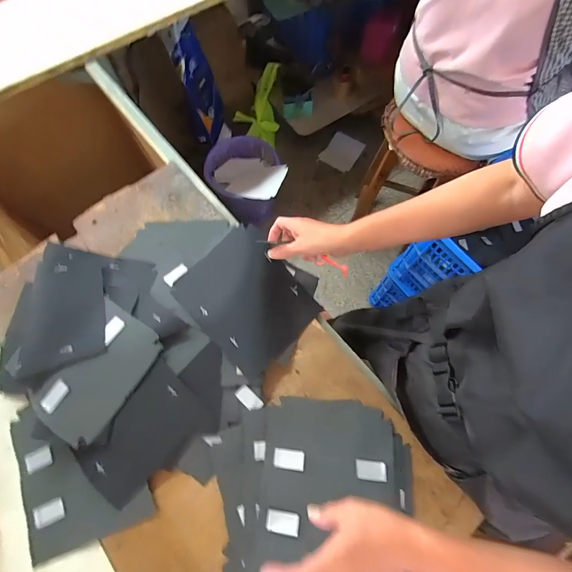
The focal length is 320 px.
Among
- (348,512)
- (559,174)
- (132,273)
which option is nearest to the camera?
(559,174)

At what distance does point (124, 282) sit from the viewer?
0.504 metres

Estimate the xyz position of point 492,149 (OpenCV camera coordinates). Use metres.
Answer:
(0.504, -0.335, 0.780)

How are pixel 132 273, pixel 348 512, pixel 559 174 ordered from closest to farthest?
pixel 559 174 → pixel 348 512 → pixel 132 273

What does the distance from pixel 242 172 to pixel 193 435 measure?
43.15 inches

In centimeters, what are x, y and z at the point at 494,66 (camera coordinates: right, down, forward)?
(39.2, -41.1, 59.9)

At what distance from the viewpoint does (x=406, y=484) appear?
0.418 m

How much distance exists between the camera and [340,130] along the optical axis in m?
1.646

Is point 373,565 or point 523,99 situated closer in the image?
point 373,565

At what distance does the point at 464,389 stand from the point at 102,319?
0.471 meters

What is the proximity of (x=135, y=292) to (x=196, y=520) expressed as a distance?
321 mm

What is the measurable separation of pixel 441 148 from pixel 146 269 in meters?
0.779

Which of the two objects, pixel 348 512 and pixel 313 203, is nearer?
pixel 348 512

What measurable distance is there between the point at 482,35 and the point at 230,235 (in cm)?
58.3

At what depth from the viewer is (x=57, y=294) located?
479mm

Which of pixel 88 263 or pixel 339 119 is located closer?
pixel 88 263

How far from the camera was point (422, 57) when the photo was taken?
2.278 feet

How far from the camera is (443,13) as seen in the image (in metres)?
0.609

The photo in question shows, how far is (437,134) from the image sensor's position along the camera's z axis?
0.794 m

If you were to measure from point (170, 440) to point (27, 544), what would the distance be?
0.214m

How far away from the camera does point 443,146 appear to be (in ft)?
2.699

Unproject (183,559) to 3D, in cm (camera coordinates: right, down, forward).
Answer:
(-12.5, 33.5, 39.1)

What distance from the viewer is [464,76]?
642mm
